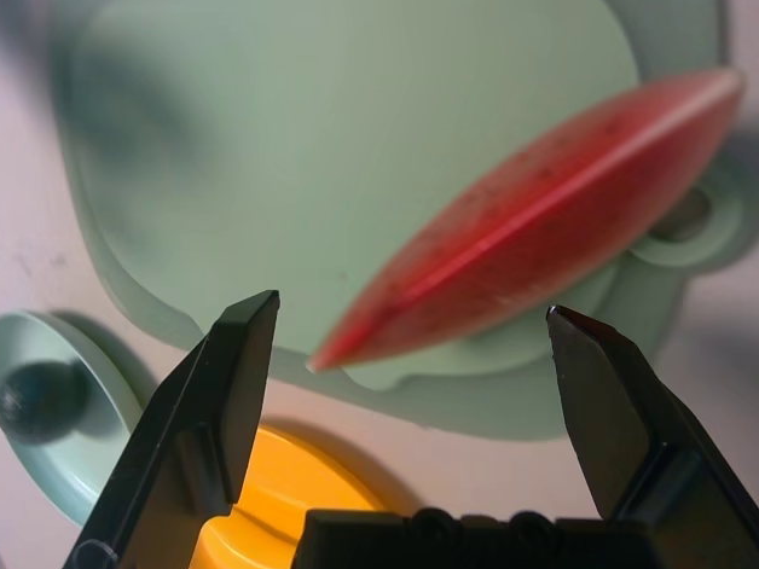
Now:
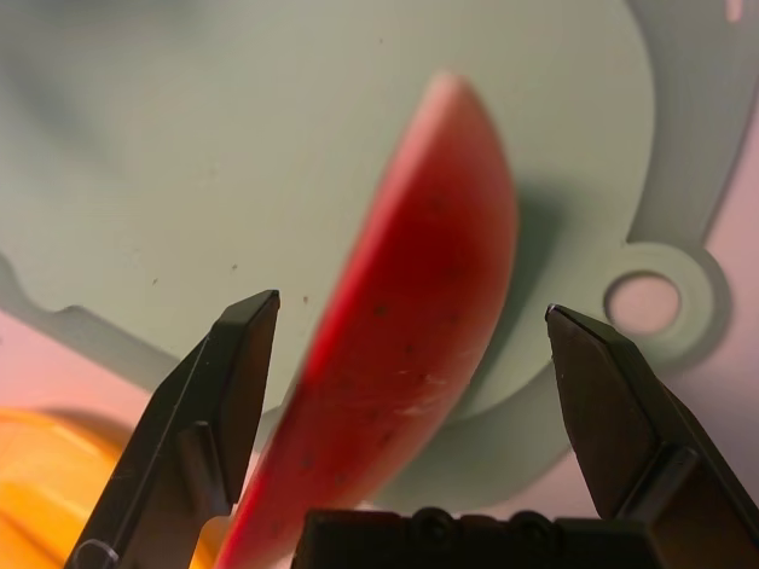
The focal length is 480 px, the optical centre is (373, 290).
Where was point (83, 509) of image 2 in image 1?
[272, 494]
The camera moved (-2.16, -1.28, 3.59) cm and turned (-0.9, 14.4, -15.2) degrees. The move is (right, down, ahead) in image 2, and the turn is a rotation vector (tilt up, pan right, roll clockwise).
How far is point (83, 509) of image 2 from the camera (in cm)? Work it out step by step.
Match in image 1: (272, 494)
Lens distortion: small
Corrected for the turn = (272, 494) rotated by (0.9, -14.4, 15.2) degrees = (82, 452)
Parallax in y = 452 - 509 = -57 px
Pixels from centre = 452 - 290 = 162 px
Depth = (focal length * move down - pixels from centre * move ahead) / parallax = (480 * (-1.28) - 162 * 3.59) / (-57) = (-614.4 - 581.58) / (-57) = -1195.98 / (-57) = 21.0 cm
